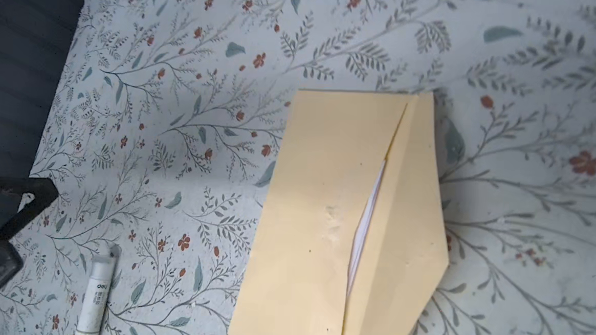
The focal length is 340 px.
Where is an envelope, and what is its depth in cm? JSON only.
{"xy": [341, 245], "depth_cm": 26.5}
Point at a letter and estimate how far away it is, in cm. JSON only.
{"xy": [365, 220], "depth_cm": 26.1}
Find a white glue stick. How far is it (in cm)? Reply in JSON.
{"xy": [96, 296], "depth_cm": 40.3}
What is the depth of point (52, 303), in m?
0.49
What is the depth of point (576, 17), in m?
0.22
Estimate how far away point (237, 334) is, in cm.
30.0
